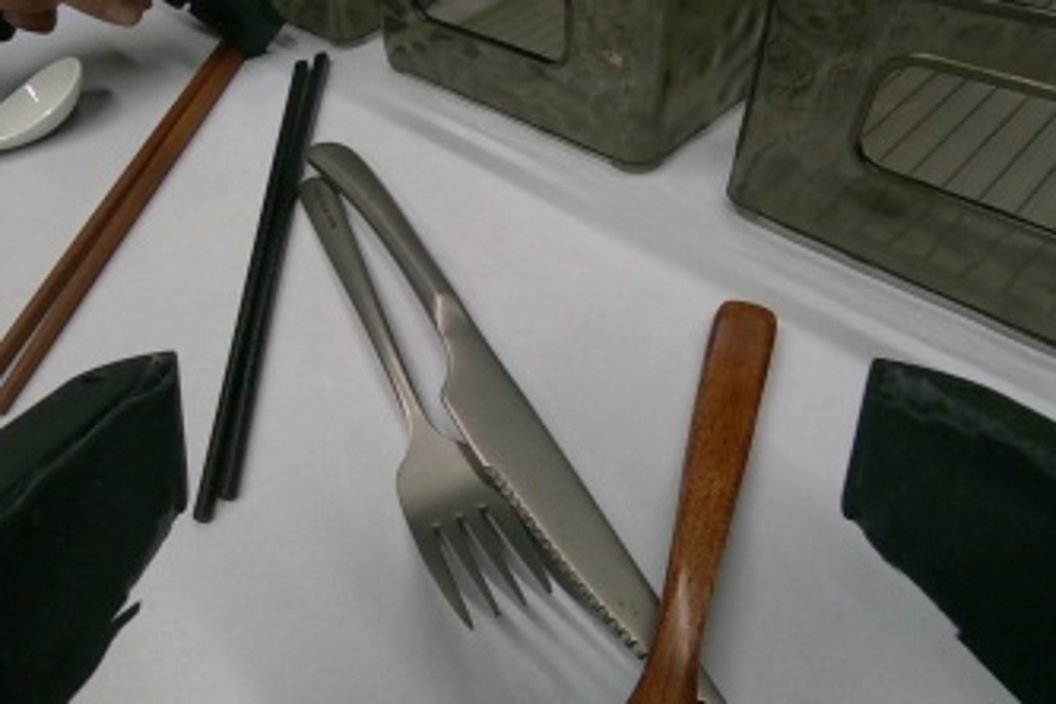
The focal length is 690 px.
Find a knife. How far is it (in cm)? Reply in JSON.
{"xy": [524, 464], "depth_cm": 16.8}
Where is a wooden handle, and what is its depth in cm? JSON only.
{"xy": [737, 366], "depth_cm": 17.7}
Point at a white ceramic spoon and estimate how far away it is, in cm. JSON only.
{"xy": [30, 112], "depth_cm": 31.8}
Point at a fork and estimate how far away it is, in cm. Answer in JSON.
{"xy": [461, 515], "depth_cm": 16.3}
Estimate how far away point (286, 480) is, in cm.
18.0
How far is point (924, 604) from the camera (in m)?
0.138
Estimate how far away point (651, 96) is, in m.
0.225
